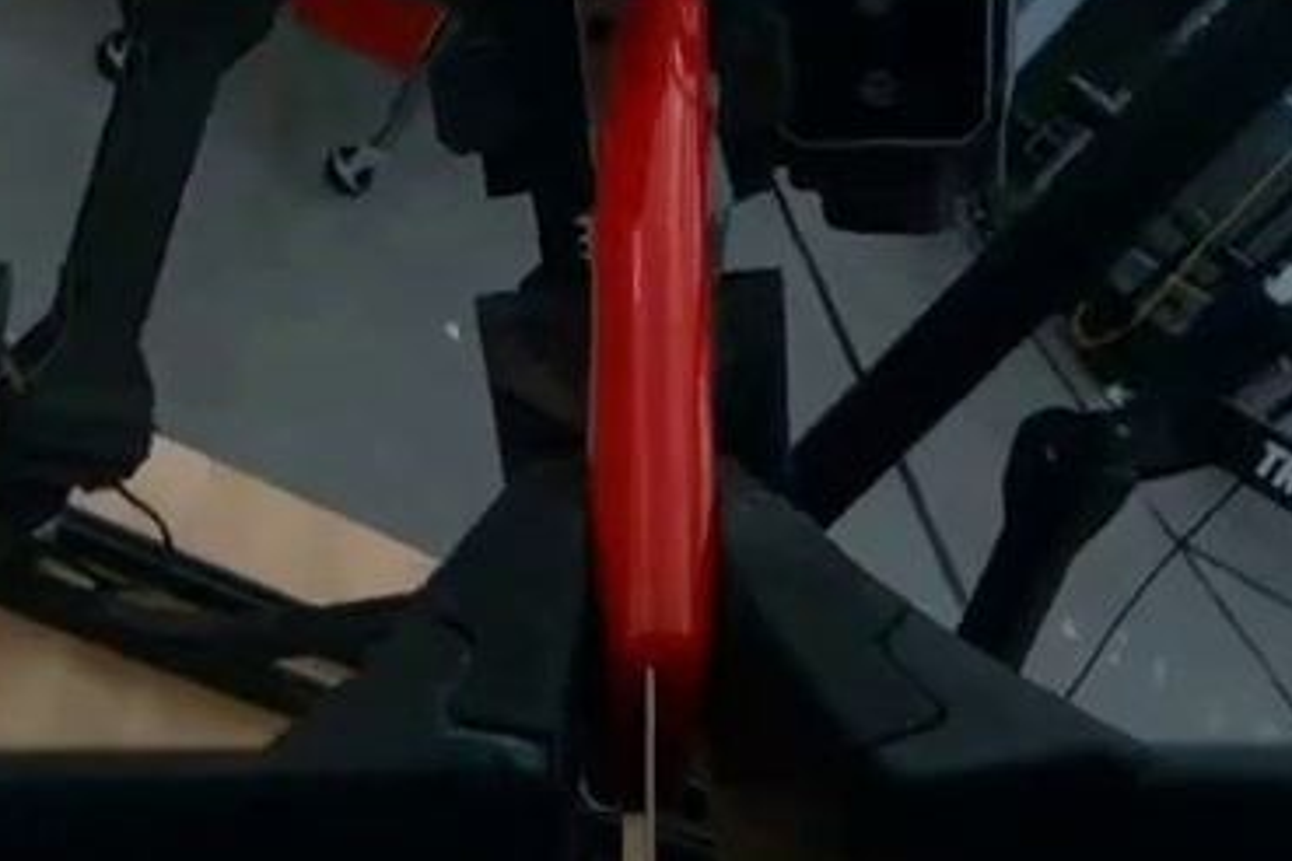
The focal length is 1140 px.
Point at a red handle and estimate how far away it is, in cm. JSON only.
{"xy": [649, 267], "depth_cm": 10.8}
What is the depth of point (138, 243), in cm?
57.1
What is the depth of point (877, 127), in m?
0.252
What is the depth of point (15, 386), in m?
0.578
